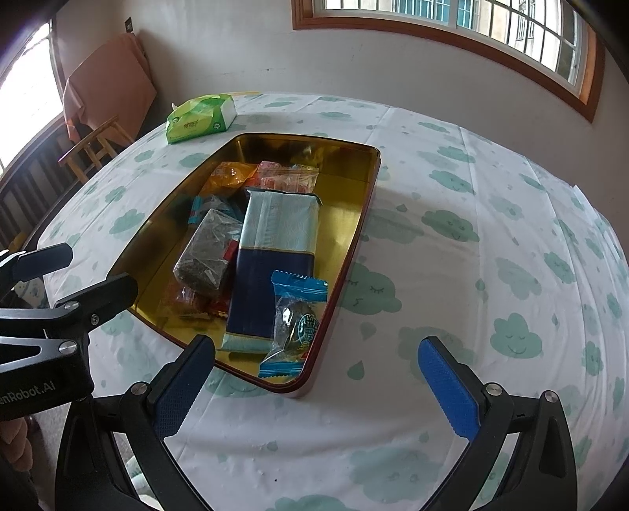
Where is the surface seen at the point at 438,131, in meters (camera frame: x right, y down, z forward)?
(0.244, -0.267, 0.378)

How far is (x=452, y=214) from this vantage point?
238mm

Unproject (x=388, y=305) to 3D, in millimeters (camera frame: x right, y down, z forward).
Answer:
(56, 30, 180)

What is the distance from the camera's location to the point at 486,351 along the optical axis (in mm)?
150

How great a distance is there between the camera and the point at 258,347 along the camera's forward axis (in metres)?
0.15

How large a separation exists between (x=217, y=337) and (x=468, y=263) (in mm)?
229

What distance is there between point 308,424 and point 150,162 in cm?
48.1

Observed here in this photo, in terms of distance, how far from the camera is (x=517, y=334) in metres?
0.15

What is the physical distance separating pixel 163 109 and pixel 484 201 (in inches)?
97.18

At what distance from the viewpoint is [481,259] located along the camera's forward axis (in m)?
0.20

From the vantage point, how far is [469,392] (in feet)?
0.20

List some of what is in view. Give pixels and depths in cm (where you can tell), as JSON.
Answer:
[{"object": "small blue-ended wrapped snack", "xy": [295, 318], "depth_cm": 13.9}, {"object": "dark grainy packet", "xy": [208, 252], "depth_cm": 15.8}, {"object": "green tissue pack", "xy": [201, 118], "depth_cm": 35.4}, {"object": "orange packet", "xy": [230, 175], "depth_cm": 22.8}, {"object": "gold-lined tin tray", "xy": [342, 224], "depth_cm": 23.1}, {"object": "wooden chair", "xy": [106, 145]}]

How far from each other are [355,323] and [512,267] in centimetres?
18.4

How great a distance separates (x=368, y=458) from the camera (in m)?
0.12

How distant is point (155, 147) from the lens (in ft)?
1.28

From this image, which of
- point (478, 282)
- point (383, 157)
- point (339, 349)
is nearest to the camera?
point (339, 349)

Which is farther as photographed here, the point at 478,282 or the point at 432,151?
the point at 432,151

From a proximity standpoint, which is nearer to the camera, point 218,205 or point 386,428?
point 386,428
